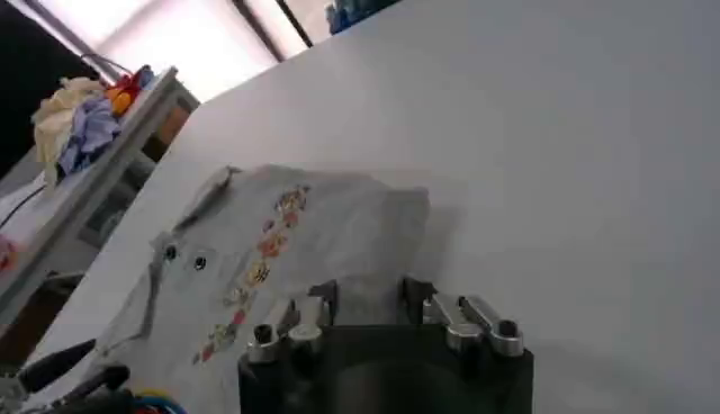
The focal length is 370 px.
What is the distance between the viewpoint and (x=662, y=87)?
0.734 feet

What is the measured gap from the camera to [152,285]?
0.342m

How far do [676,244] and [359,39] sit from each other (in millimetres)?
432

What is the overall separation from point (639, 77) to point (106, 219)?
8.494ft

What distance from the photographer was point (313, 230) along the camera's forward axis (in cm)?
27.2

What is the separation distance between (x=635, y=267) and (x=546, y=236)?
0.044 meters

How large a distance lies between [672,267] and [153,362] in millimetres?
341

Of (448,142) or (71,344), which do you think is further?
(71,344)

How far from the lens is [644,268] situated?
0.175m

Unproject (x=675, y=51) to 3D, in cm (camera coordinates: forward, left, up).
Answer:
(23.4, -19.7, 10.3)

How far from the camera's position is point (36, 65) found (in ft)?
3.747

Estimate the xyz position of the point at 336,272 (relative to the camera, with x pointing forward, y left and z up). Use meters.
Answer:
(0.234, 0.017, -0.037)

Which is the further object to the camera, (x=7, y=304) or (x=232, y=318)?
(x=7, y=304)

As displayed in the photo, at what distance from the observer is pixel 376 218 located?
241 mm

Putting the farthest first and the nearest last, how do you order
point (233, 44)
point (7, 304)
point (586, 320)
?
point (233, 44)
point (7, 304)
point (586, 320)

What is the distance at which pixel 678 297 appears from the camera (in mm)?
161

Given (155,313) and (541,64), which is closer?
(541,64)

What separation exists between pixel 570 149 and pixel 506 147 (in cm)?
4.1

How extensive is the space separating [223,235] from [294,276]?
0.108 m

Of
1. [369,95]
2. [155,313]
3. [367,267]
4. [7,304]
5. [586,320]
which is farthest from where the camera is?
[7,304]

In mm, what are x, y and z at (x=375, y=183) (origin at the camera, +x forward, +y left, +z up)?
(268, -8, 21)

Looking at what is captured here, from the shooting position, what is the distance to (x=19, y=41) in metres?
1.123

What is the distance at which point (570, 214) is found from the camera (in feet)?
0.684
